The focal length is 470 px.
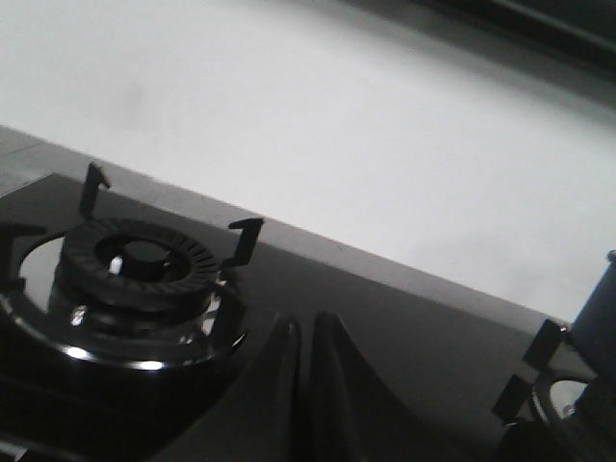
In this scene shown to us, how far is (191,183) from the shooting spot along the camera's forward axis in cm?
61.3

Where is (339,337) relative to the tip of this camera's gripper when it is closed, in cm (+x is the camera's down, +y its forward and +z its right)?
(-0.7, -1.9, 0.7)

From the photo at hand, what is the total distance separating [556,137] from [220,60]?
417 millimetres

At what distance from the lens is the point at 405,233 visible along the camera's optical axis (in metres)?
0.63

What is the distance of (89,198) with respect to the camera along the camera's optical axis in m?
0.41

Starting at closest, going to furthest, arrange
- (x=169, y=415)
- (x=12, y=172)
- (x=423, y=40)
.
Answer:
(x=169, y=415) → (x=12, y=172) → (x=423, y=40)

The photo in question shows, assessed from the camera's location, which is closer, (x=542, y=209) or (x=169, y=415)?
(x=169, y=415)

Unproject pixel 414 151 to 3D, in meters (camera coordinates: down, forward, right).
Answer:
(-0.075, 0.593, 0.132)

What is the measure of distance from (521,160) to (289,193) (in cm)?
29.4

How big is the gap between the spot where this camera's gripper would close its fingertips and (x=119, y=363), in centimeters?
21.2

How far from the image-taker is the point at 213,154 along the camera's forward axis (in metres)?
0.60

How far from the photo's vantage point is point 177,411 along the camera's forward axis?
272 mm

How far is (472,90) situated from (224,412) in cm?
56.7

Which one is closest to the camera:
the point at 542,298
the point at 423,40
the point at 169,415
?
the point at 169,415

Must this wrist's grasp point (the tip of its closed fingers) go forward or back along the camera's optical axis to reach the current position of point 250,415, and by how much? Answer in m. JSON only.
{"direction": "back", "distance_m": 0.045}

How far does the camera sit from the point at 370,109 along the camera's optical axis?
1.891 ft

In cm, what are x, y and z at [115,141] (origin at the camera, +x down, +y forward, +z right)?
(-8.8, 59.8, -24.3)

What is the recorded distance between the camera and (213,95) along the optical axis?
0.58m

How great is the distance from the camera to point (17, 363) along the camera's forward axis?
0.26 metres

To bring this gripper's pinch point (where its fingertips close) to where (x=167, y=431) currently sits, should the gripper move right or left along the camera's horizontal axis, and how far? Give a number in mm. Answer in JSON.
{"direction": "left", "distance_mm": 75}

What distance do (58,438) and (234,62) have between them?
1.439ft

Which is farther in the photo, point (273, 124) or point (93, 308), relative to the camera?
point (273, 124)

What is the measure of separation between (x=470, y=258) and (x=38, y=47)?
1.960ft

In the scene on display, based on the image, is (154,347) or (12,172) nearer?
(154,347)

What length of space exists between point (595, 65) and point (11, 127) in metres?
0.68

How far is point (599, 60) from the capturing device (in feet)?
1.62

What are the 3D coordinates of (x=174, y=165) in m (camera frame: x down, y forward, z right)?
(-0.060, 0.606, -0.171)
